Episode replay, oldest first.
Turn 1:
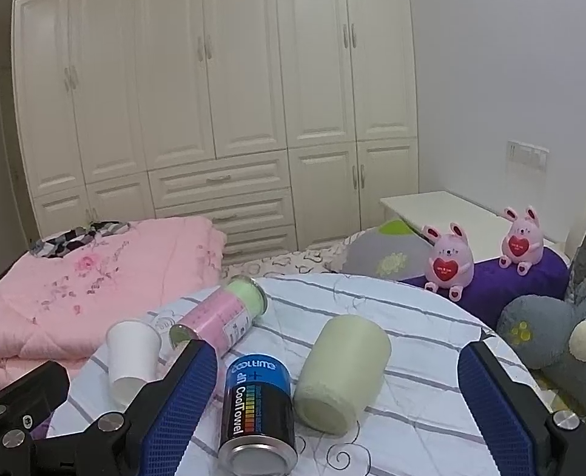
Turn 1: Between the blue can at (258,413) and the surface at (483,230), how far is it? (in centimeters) 133.0 centimeters
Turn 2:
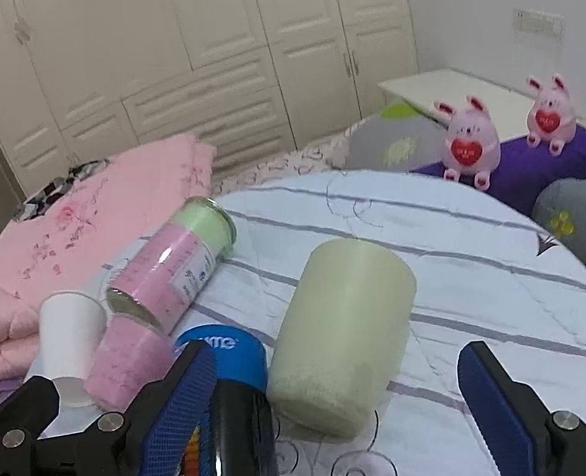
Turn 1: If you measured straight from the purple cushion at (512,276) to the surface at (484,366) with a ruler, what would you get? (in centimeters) 84.1 centimeters
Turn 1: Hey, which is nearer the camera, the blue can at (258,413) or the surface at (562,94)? the blue can at (258,413)
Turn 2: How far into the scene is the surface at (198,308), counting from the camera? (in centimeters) 32.8 centimeters
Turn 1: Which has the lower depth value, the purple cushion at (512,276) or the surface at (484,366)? the surface at (484,366)
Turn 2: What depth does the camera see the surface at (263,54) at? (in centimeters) 169.8 centimeters
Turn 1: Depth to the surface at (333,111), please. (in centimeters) 198.5 centimeters
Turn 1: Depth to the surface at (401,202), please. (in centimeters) 175.7 centimeters
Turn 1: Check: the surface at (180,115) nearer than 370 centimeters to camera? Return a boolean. true
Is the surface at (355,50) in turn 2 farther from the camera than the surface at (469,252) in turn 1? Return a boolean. true
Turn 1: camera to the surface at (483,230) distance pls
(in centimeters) 134.1 centimeters
